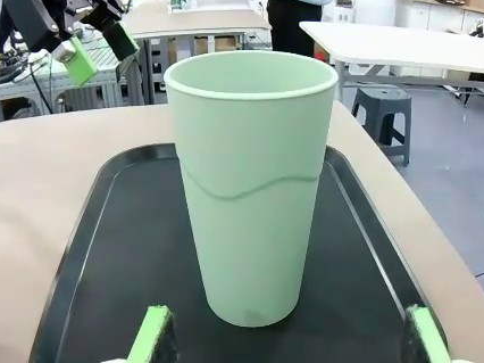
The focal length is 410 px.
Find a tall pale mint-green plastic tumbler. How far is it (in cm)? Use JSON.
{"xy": [250, 110], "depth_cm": 16.7}
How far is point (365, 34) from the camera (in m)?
1.24
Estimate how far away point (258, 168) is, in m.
0.19
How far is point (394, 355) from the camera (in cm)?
24.3
